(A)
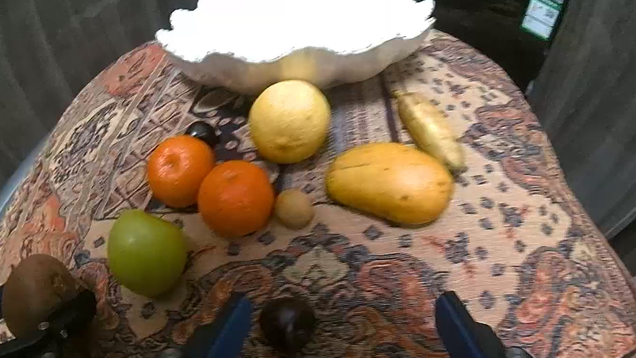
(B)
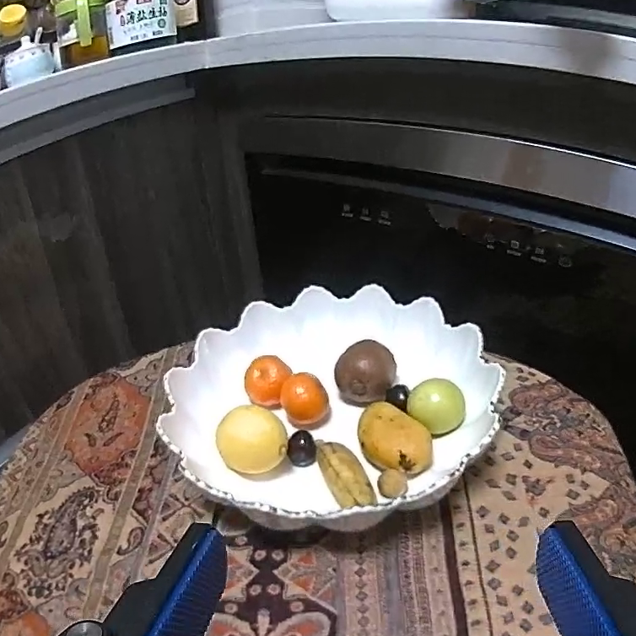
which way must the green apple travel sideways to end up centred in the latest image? left
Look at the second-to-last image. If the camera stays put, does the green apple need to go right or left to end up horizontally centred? right
